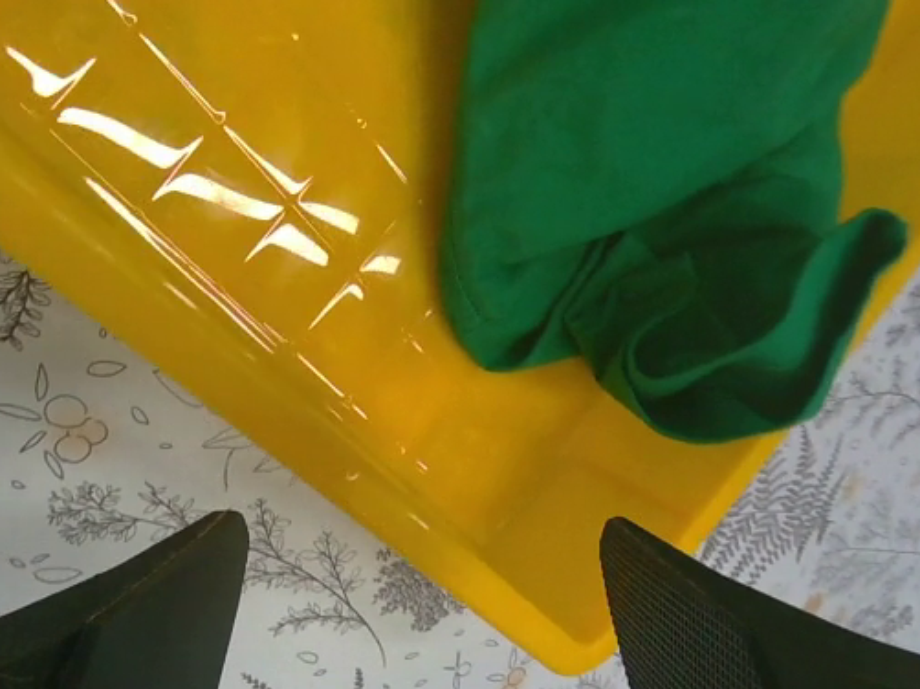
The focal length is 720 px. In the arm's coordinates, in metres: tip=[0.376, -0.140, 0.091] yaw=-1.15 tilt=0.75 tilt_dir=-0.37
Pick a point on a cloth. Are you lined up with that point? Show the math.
Cloth: at (671, 196)
Spot straight below the gripper: (381, 506)
Offset right in the picture ≈ 0.111 m
Offset up in the picture ≈ 0.063 m
Picture right, in the arm's axes = (cos(yaw), sin(yaw)) = (cos(-1.15), sin(-1.15)) = (0.408, -0.913)
Picture up, in the arm's axes = (-sin(yaw), cos(yaw)) = (0.913, 0.408)
Move = offset right * picture right + offset up * picture up = 0.111 * (0.408, -0.913) + 0.063 * (0.913, 0.408) = (0.103, -0.076) m
Goal = tip + move = (0.376, -0.140) + (0.103, -0.076) = (0.479, -0.216) m
Distance to move = sqrt(0.103^2 + (-0.076)^2) = 0.128 m
Lined up (within 0.02 m)? 0.128 >= 0.02, so no
